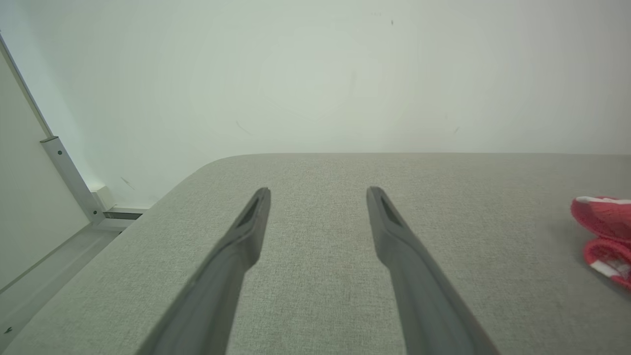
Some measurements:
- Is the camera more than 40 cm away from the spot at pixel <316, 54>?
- Yes
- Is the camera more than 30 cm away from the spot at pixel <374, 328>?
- No
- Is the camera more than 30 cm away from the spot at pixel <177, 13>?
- Yes
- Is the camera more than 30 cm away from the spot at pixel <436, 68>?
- Yes
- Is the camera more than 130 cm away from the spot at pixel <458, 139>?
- No
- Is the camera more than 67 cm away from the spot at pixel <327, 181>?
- No
